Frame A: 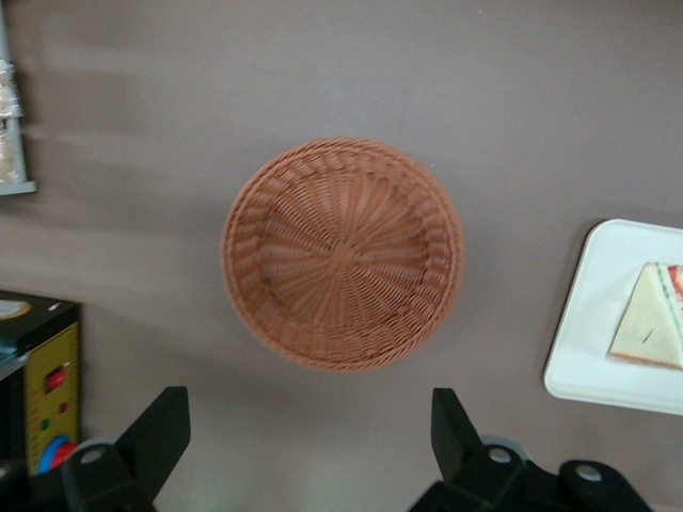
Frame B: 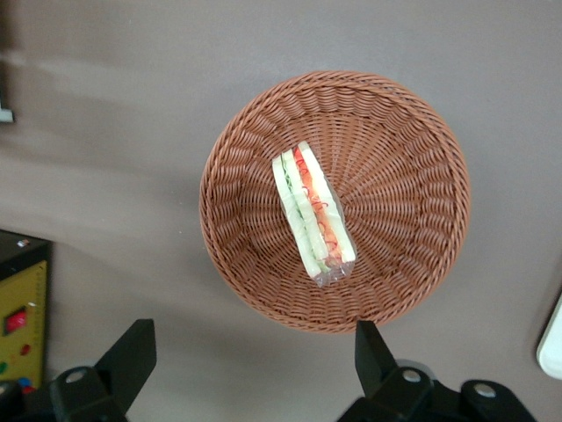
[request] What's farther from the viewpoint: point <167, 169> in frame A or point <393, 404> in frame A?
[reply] point <393, 404> in frame A
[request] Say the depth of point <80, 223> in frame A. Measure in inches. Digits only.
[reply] 21.6
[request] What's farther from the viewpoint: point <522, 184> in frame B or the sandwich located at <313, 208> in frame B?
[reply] point <522, 184> in frame B
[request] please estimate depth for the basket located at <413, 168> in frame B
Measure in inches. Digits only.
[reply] 15.7
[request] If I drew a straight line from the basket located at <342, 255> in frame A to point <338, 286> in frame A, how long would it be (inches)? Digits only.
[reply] 1.7
